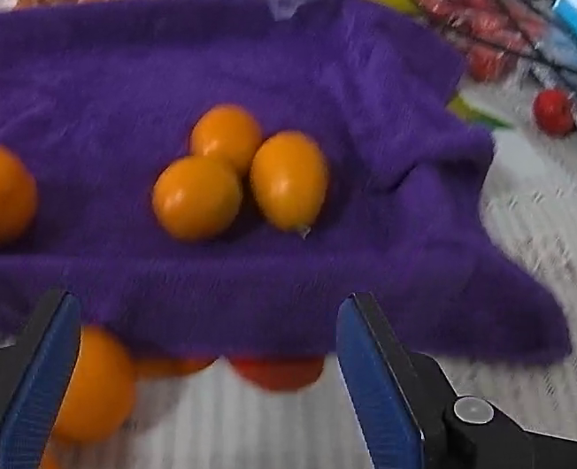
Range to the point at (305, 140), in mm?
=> about 226 mm
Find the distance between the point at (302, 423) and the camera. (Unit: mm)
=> about 181 mm
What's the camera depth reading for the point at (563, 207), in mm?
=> about 249 mm
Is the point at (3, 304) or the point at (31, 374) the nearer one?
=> the point at (31, 374)
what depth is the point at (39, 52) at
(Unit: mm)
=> about 306 mm
